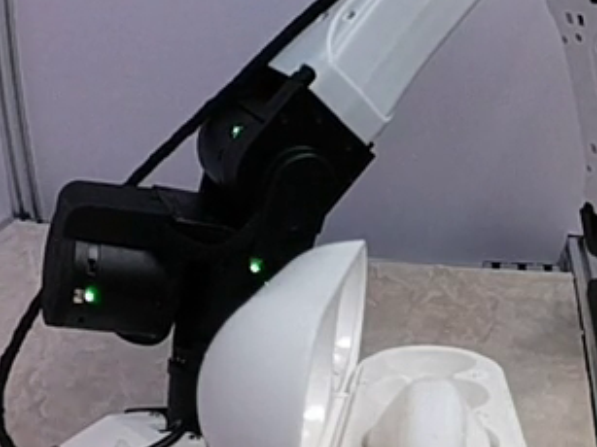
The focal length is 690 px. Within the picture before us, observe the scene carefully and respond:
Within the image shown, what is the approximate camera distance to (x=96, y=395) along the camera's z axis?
553mm

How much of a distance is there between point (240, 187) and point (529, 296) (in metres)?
0.434

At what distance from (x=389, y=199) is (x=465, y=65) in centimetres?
18.5

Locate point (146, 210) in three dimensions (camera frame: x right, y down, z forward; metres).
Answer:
(-0.069, -0.005, 0.309)

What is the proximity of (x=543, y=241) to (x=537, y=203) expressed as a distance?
5.1 centimetres

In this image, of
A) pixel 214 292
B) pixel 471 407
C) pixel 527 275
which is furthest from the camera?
pixel 527 275

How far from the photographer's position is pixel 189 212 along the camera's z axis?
1.066ft

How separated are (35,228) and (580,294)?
66.0 centimetres

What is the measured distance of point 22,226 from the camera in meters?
0.868

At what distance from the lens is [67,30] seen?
833 mm

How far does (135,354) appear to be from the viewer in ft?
1.994

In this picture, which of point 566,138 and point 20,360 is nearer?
point 20,360

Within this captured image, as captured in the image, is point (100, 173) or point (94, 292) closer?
point (94, 292)

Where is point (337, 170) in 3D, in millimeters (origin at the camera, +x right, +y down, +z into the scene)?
(18, -25, 326)

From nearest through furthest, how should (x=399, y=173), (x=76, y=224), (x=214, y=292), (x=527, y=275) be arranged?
(x=76, y=224) < (x=214, y=292) < (x=527, y=275) < (x=399, y=173)

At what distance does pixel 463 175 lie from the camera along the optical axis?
0.775 meters

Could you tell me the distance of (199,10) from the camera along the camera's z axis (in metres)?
0.774

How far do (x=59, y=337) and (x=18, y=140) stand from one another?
0.388 m

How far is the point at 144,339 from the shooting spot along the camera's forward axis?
34.3cm

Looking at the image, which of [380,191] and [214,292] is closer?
[214,292]

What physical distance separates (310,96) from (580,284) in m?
0.474

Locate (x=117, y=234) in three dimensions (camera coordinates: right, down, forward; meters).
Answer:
(-0.082, 0.006, 0.307)

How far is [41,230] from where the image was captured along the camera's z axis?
85.6 cm
